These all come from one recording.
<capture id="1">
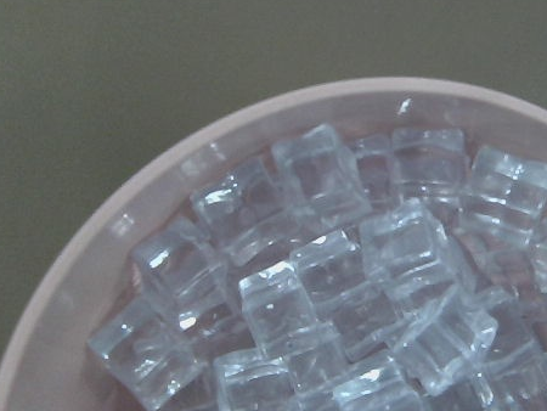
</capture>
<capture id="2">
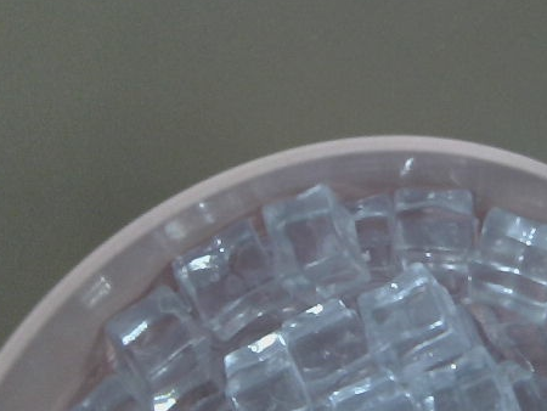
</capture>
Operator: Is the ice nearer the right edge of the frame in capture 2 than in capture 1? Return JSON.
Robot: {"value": "yes"}
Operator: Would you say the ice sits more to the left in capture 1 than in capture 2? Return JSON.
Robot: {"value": "yes"}
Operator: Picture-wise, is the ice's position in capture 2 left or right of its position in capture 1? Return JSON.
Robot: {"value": "right"}
